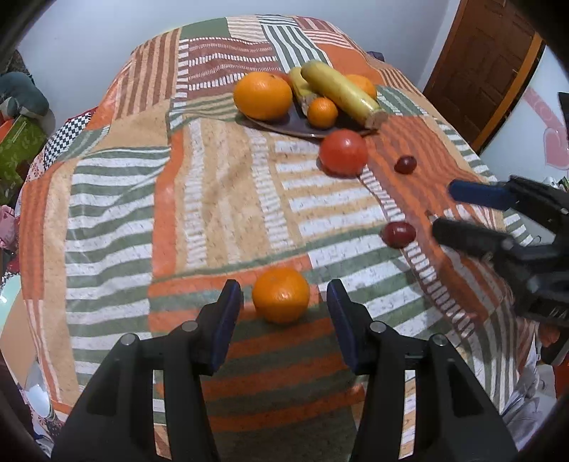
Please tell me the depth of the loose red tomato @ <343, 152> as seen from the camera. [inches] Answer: It's 7.0 in away.
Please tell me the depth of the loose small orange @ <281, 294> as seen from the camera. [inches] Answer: It's 4.7 in away.
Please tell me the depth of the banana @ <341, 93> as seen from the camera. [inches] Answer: It's 7.8 in away.
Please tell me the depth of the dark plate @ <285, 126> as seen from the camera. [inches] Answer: It's 9.1 in away.
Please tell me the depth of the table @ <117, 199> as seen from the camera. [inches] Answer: It's 6.6 in away.
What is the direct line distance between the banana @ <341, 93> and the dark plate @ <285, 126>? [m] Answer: My estimate is 0.076 m.
